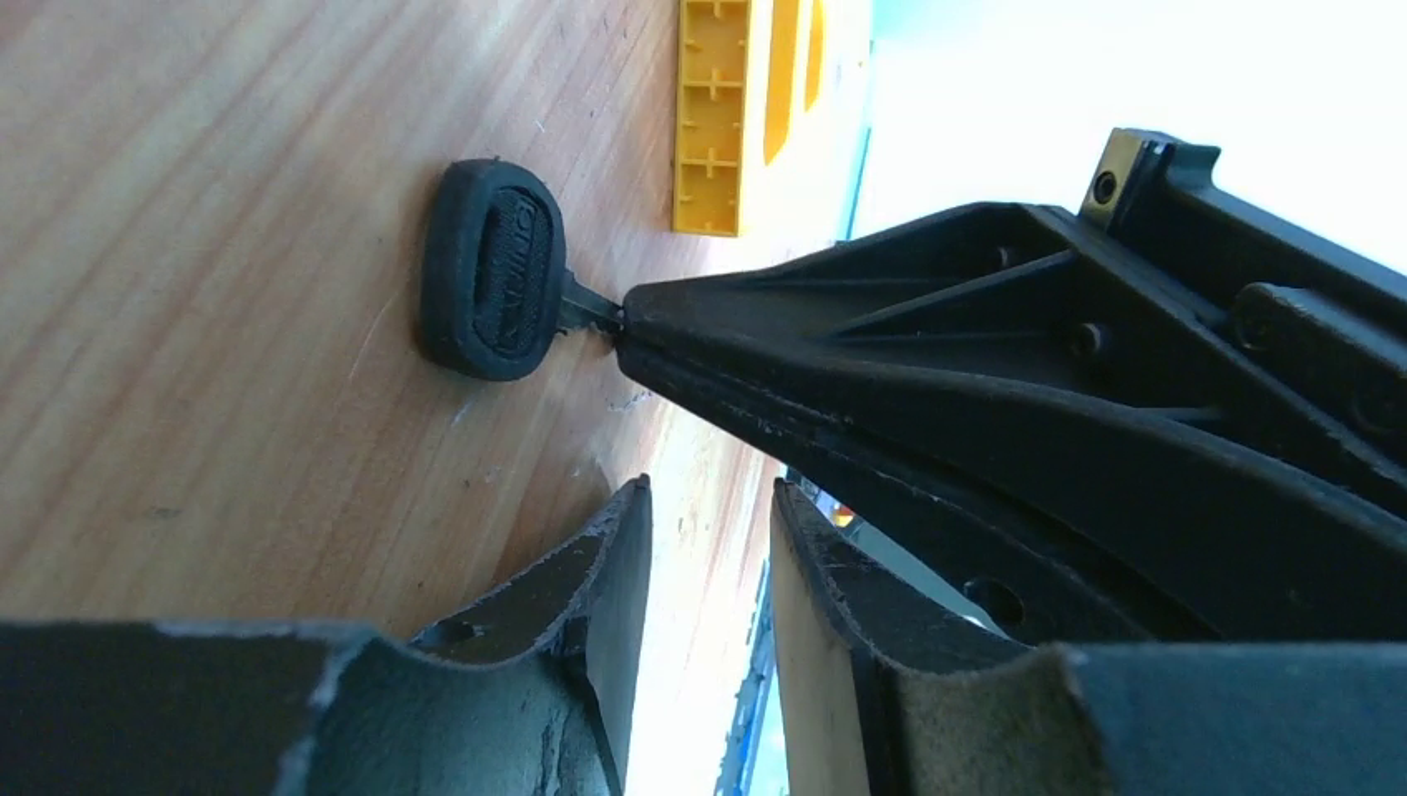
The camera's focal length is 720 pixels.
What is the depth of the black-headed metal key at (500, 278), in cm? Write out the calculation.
Physical span ≈ 2.7 cm
Opposite edges: (450, 166), (538, 363)
Span in the image = √((538 − 450)² + (363 − 166)²) = 216 px
Depth = focal length × physical span ÷ span in the image = 720 × 2.7 ÷ 216 = 9.0 cm
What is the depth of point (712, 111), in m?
0.154
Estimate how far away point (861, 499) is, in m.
0.118
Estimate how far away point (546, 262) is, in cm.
9.6
